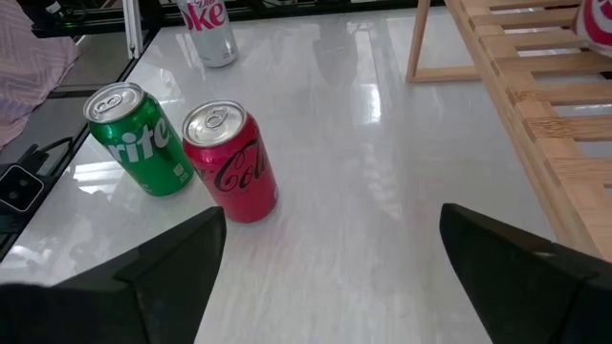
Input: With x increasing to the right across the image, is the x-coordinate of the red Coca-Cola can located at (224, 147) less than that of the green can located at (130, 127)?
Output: no
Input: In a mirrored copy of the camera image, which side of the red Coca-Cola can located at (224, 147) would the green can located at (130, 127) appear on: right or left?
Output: right
